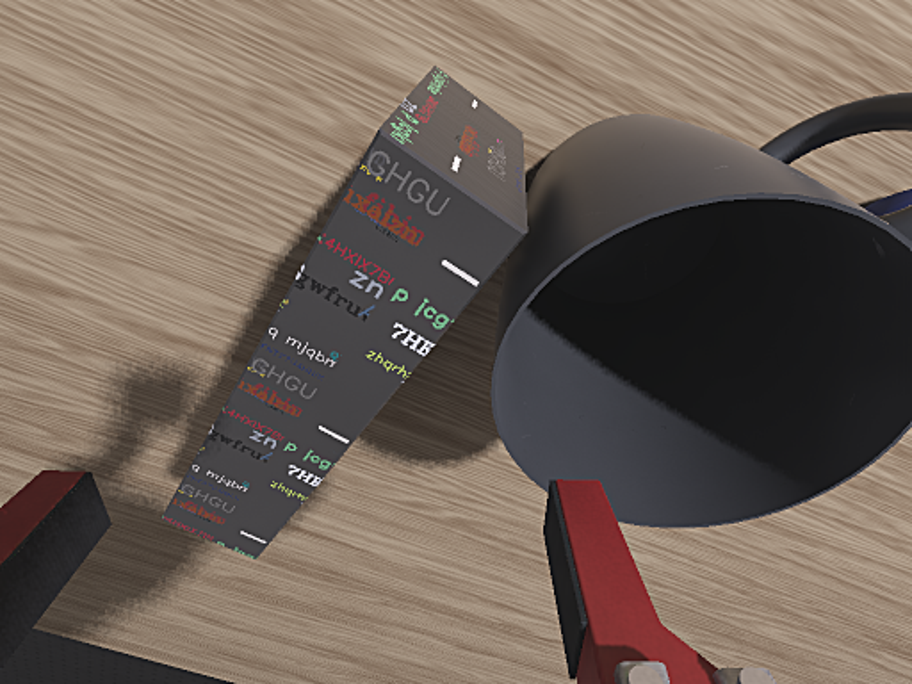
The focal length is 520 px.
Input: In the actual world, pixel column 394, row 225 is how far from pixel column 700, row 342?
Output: approx. 0.135 m
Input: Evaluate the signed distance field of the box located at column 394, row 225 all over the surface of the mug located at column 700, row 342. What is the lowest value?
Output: approx. 0.005 m
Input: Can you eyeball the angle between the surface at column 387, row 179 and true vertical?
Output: approx. 90°
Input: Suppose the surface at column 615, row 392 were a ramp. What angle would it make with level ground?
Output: approx. 85°
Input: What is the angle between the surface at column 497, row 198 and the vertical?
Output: approx. 0°
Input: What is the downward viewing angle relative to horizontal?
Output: approx. 55°
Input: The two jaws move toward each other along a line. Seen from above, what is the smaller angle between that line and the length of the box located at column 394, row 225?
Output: approx. 57°
